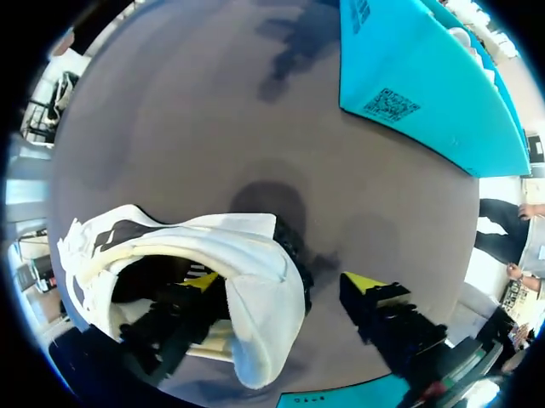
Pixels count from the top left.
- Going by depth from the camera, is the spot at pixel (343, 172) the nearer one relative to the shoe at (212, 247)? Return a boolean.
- false
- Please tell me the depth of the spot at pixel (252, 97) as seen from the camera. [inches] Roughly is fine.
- 6 inches
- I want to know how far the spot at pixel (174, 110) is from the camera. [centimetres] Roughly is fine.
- 15 centimetres
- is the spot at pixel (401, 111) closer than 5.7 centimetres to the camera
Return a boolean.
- false
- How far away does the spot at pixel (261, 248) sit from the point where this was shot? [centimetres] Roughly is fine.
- 9 centimetres
